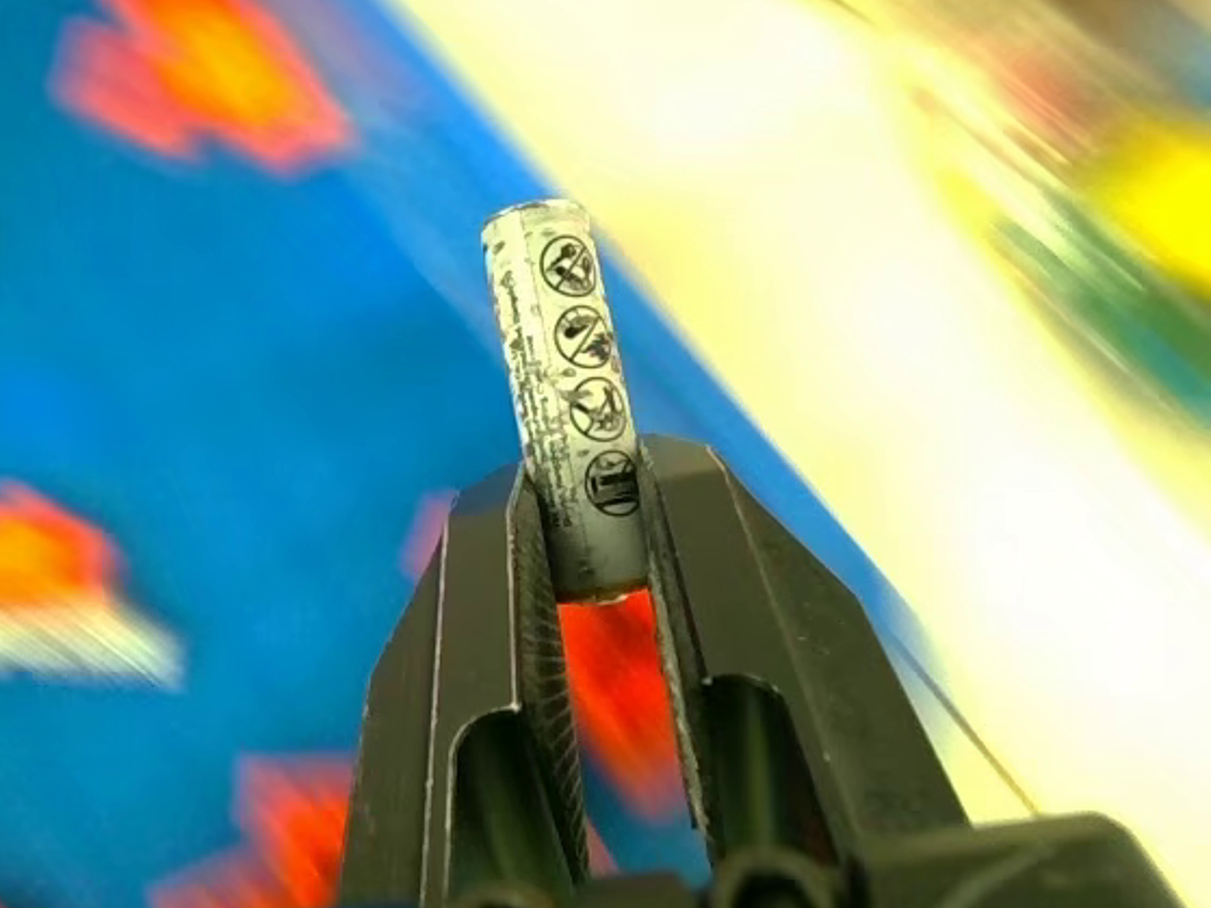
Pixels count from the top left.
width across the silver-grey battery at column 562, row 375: 1.3 cm
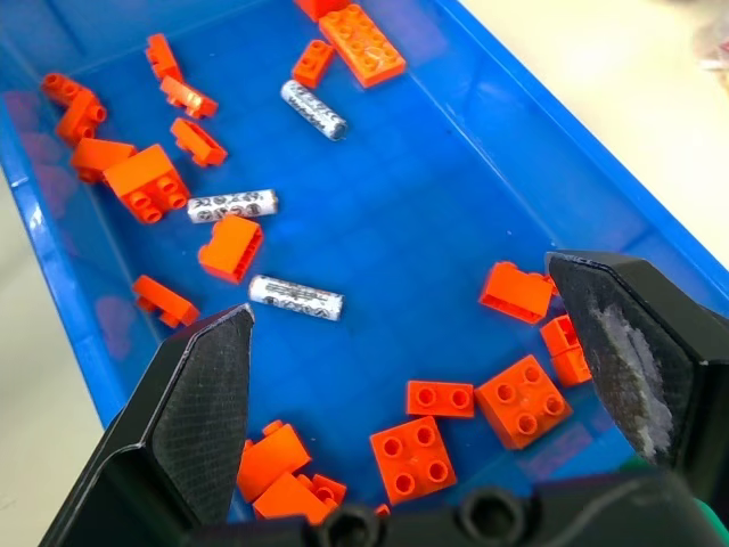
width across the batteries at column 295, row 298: 1.3 cm
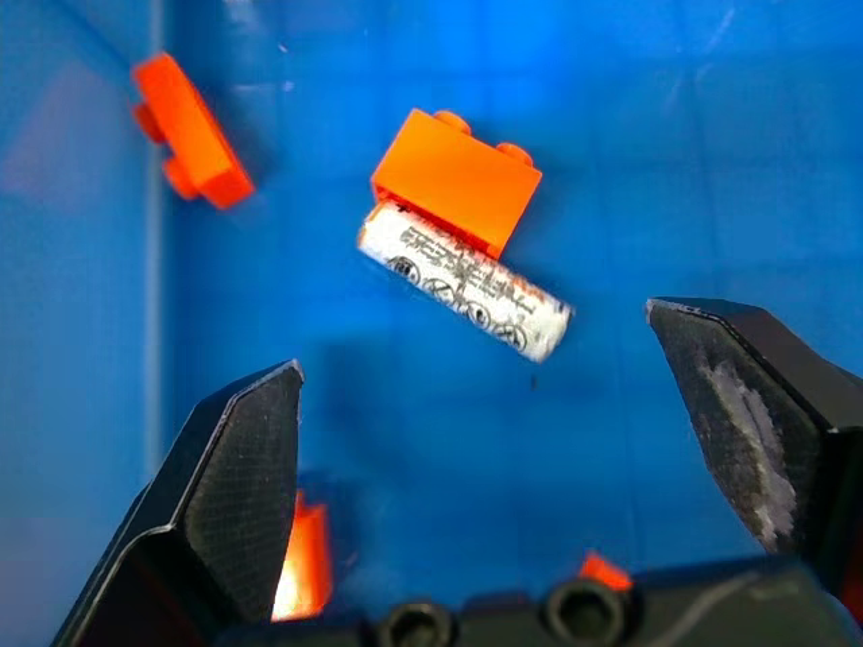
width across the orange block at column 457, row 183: 2.1 cm
